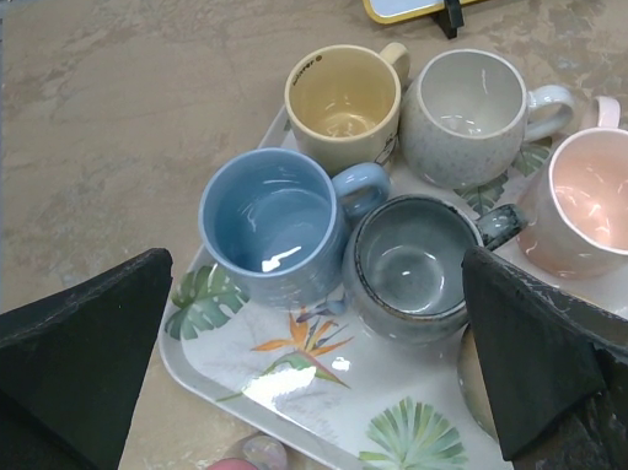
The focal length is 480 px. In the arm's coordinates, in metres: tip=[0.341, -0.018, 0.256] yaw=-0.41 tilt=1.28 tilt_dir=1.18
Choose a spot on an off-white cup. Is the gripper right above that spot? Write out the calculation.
Off-white cup: pixel (342, 96)
Where the gripper would land: (346, 345)
Error right in the picture ≈ 0.000 m
Error up in the picture ≈ 0.182 m
Picture right, in the arm's axes = (cos(yaw), sin(yaw)) = (cos(-0.41), sin(-0.41)) = (0.917, -0.399)
Picture up, in the arm's axes = (-sin(yaw), cos(yaw)) = (0.399, 0.917)
Move = error right × picture right + error up × picture up = 0.000 × (0.917, -0.399) + 0.182 × (0.399, 0.917) = (0.073, 0.167) m
New position = tip + move = (0.341, -0.018) + (0.073, 0.167) = (0.414, 0.149) m
Distance to move = √(0.073² + 0.167²) = 0.182 m
Lined up (within 0.02 m)? 0.182 ≥ 0.02, so no
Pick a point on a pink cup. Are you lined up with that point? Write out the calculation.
Pink cup: pixel (607, 205)
Where the gripper would land: (346, 345)
Error right in the picture ≈ 0.198 m
Error up in the picture ≈ 0.094 m
Picture right, in the arm's axes = (cos(yaw), sin(yaw)) = (cos(-0.41), sin(-0.41)) = (0.917, -0.399)
Picture up, in the arm's axes = (-sin(yaw), cos(yaw)) = (0.399, 0.917)
Move = error right × picture right + error up × picture up = 0.198 × (0.917, -0.399) + 0.094 × (0.399, 0.917) = (0.219, 0.007) m
New position = tip + move = (0.341, -0.018) + (0.219, 0.007) = (0.560, -0.011) m
Distance to move = √(0.219² + 0.007²) = 0.219 m
Lined up (within 0.02 m)? 0.219 ≥ 0.02, so no
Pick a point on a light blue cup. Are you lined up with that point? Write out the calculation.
Light blue cup: pixel (274, 215)
Where the gripper would land: (346, 345)
Error right in the picture ≈ -0.055 m
Error up in the picture ≈ 0.096 m
Picture right, in the arm's axes = (cos(yaw), sin(yaw)) = (cos(-0.41), sin(-0.41)) = (0.917, -0.399)
Picture up, in the arm's axes = (-sin(yaw), cos(yaw)) = (0.399, 0.917)
Move = error right × picture right + error up × picture up = -0.055 × (0.917, -0.399) + 0.096 × (0.399, 0.917) = (-0.012, 0.110) m
New position = tip + move = (0.341, -0.018) + (-0.012, 0.110) = (0.329, 0.092) m
Distance to move = √((-0.012)² + 0.110²) = 0.111 m
Lined up (within 0.02 m)? 0.111 ≥ 0.02, so no
